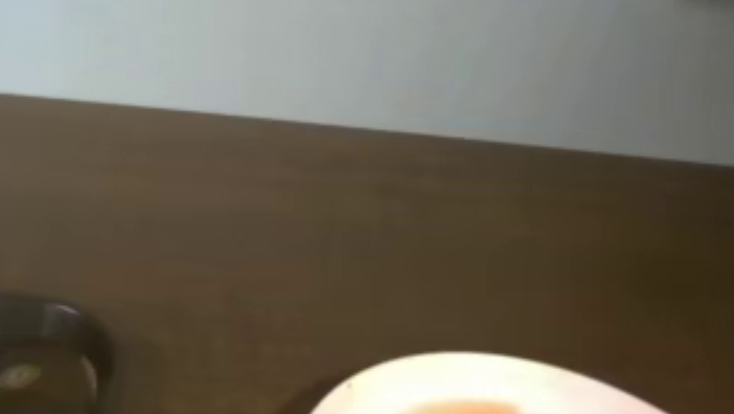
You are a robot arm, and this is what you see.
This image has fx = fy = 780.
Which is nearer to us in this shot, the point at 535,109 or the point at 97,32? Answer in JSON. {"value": "point at 97,32"}
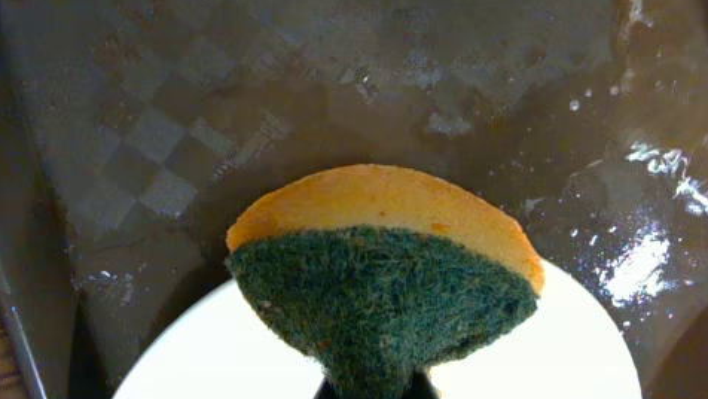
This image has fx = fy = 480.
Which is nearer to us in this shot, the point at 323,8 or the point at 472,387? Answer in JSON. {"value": "point at 323,8"}
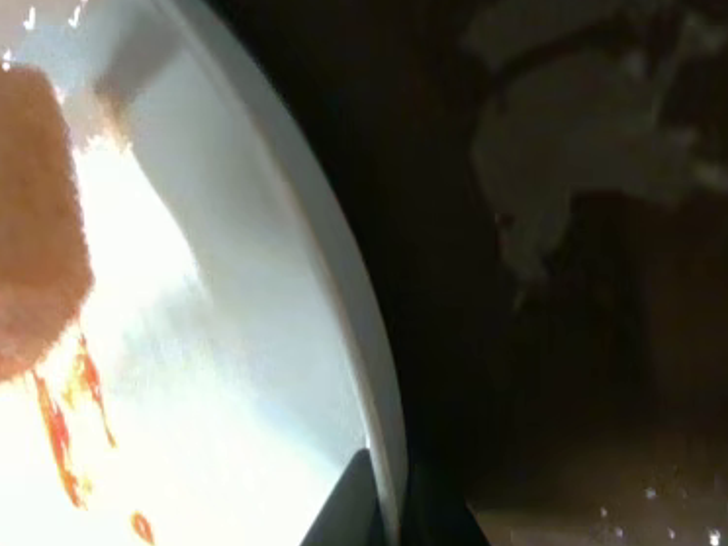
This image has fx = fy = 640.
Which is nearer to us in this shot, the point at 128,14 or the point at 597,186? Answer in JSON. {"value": "point at 597,186"}
